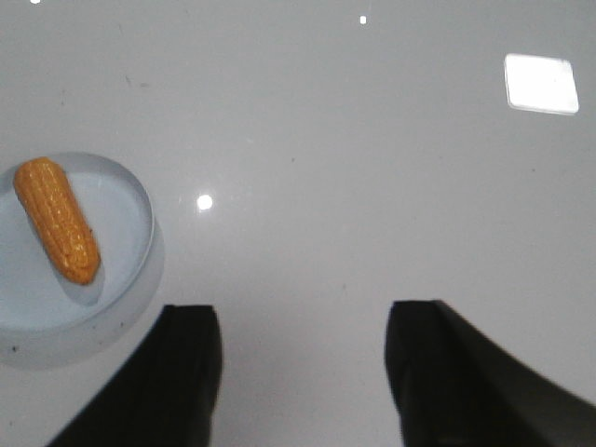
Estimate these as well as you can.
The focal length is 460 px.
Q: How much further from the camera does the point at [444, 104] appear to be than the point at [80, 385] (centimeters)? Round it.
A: 16 cm
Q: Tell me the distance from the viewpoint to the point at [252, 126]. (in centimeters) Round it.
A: 52 cm
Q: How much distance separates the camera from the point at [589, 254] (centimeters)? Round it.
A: 45 cm
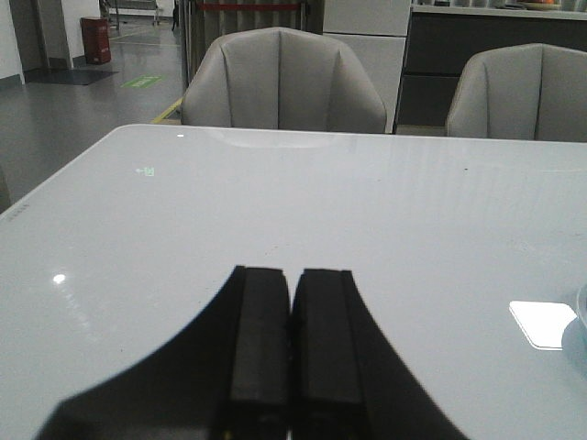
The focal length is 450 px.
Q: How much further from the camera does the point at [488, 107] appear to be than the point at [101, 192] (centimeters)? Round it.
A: 46 cm
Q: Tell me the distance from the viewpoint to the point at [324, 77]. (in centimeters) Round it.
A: 116 cm
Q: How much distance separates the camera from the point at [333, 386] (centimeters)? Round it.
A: 7 cm
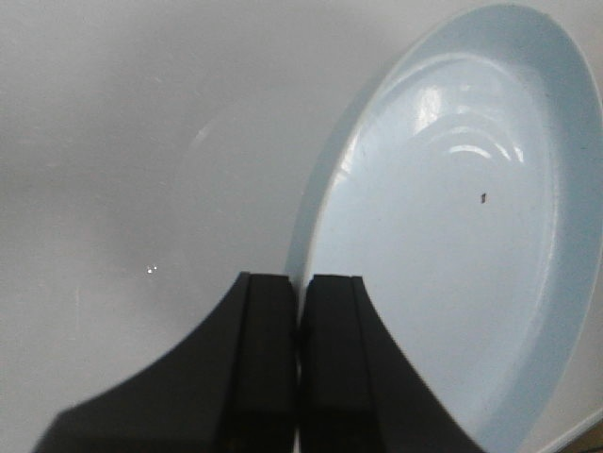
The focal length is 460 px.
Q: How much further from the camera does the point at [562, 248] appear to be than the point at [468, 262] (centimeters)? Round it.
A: 3 cm
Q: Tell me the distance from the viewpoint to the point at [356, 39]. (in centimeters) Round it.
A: 23 cm
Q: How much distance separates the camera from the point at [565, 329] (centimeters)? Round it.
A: 23 cm
